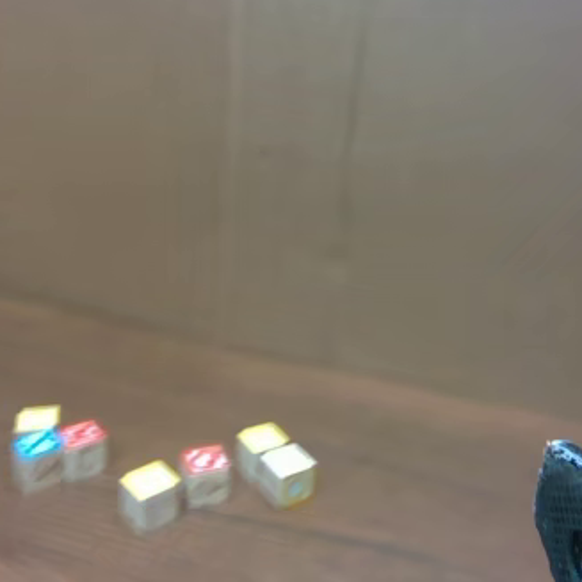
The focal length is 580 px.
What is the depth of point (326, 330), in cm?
66.5
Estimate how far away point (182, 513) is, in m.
0.419
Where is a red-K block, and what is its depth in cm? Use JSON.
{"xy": [84, 433], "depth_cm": 45.6}
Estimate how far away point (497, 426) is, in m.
0.560
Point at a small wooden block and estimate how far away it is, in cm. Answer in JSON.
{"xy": [207, 467], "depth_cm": 42.5}
